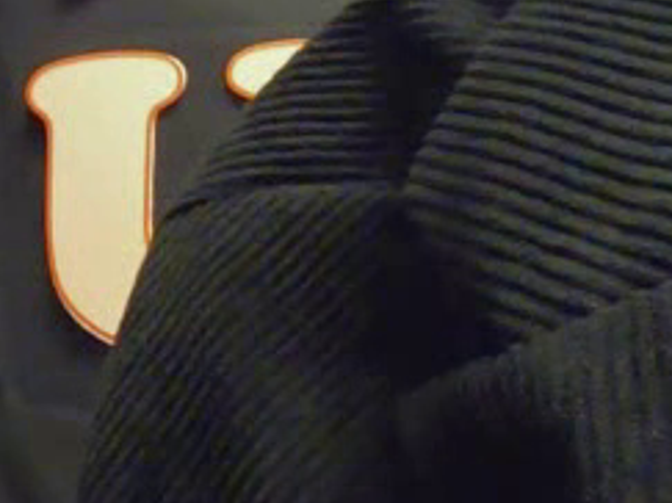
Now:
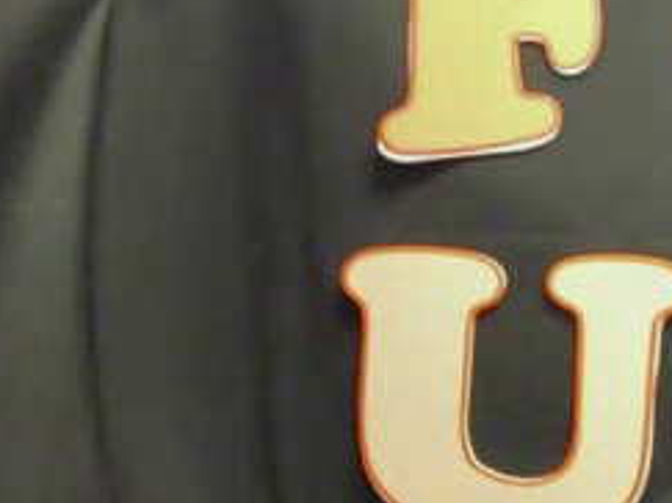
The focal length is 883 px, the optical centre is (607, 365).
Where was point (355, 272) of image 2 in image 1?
[38, 87]
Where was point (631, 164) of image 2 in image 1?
out of view
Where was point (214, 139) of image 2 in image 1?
out of view
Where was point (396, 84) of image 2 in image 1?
out of view
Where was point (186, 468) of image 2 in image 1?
out of view
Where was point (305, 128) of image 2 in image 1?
out of view
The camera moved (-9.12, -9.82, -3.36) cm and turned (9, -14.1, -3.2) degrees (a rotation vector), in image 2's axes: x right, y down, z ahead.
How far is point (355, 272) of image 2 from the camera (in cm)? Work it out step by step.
In image 1: (38, 87)
Lens distortion: too large to triangulate
Depth: about 91.0 cm
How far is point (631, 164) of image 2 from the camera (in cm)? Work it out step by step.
In image 1: out of view, so can't triangulate
Depth: about 91.2 cm
